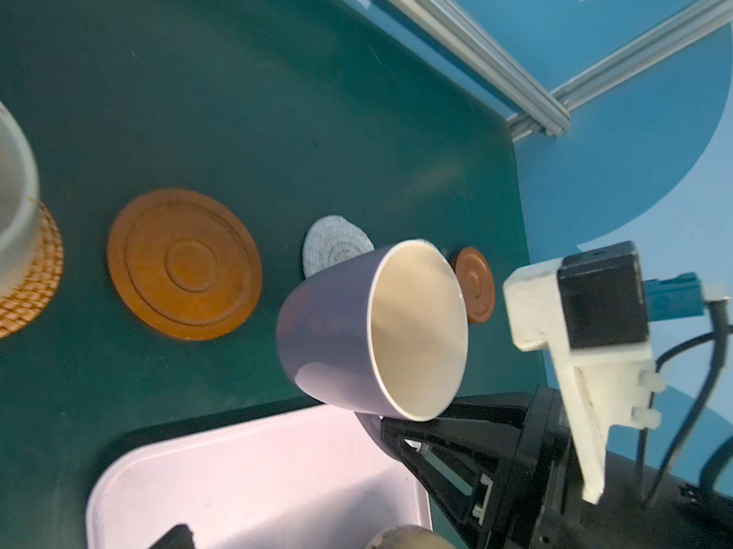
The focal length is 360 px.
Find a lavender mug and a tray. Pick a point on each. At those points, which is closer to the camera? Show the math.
Lavender mug: at (327, 339), depth ~ 17.4 cm
Tray: at (227, 477), depth ~ 27.6 cm
Comparison: 17.4 < 27.6
Closer: lavender mug
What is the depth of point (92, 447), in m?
0.225
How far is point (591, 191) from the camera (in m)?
0.656
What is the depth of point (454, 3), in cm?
42.8
